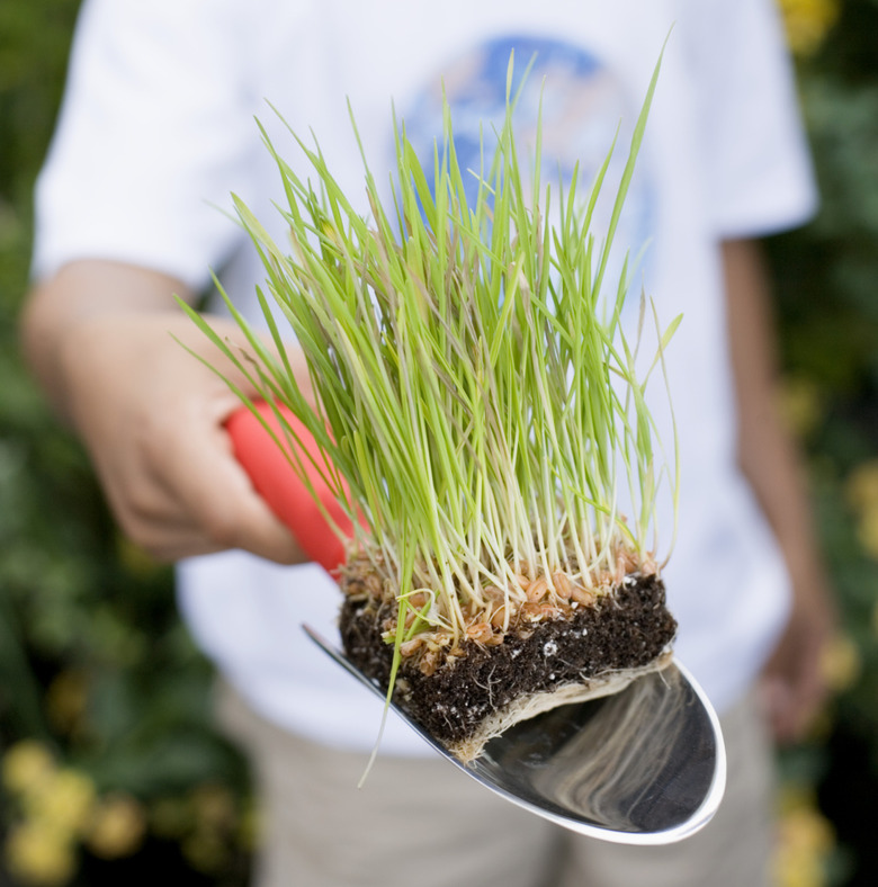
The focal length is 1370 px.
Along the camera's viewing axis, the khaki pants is 79 centimetres out.
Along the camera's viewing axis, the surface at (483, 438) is 50 centimetres out.
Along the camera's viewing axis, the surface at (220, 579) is 80 centimetres out.
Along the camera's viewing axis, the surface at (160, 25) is 71 centimetres out.
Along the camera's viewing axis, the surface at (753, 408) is 93 centimetres out.
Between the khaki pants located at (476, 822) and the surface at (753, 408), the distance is 34 centimetres.
